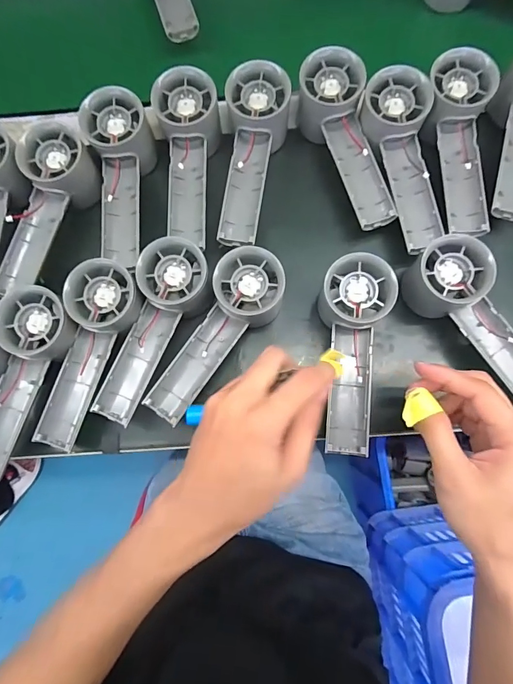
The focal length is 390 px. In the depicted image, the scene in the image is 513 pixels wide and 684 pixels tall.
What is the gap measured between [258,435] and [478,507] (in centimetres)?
14.7

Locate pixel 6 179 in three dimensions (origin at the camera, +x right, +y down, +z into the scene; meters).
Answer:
(-0.225, -0.146, 0.349)

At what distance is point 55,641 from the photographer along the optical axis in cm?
26.4

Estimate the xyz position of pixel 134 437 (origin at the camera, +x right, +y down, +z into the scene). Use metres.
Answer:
(-0.109, 0.086, 0.346)

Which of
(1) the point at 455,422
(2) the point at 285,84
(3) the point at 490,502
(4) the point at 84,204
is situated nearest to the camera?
(3) the point at 490,502

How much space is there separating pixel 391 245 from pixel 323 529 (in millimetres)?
345

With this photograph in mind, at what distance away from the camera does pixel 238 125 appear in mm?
352

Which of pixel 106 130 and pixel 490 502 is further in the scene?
pixel 106 130

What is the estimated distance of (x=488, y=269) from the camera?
306 millimetres

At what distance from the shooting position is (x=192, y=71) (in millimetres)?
336

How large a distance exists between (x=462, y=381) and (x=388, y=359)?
0.301 ft

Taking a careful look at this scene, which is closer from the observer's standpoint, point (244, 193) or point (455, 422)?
point (455, 422)

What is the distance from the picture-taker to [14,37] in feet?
1.869

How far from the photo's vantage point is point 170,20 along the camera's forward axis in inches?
15.10

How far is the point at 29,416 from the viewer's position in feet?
1.071

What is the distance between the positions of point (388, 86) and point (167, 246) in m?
0.239

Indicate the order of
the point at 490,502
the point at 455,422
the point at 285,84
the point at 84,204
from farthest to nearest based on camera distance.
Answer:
the point at 84,204 > the point at 285,84 > the point at 455,422 > the point at 490,502

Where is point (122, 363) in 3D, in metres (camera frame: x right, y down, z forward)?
(-0.114, 0.018, 0.331)

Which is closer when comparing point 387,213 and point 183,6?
point 387,213

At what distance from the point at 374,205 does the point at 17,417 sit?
36.2 cm

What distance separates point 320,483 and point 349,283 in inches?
11.80

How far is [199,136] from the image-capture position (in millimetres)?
351

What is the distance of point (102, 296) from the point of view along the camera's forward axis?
1.061 feet
